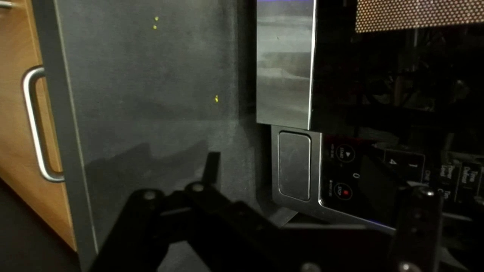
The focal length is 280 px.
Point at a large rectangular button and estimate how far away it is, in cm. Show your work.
Location: (295, 166)
Endpoints: (279, 166), (310, 166)
Apparent span = 310 − 279 = 31 px
True span ≈ 3.2 cm
Depth = focal length × true span ÷ apparent span = 280 × 3.2 ÷ 31 = 28.9 cm
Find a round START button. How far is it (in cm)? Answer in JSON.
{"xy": [345, 154], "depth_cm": 23.7}
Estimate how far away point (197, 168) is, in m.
0.238
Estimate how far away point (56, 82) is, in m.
0.172
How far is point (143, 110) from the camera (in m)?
0.195
